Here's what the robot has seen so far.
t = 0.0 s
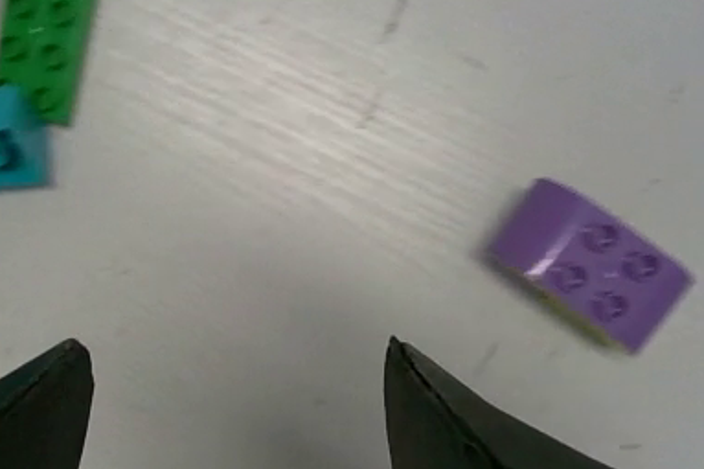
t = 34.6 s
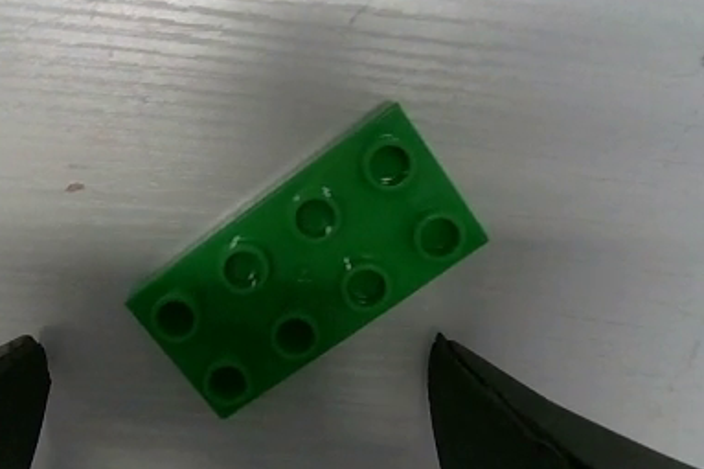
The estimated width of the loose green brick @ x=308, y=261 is 3.1 cm.
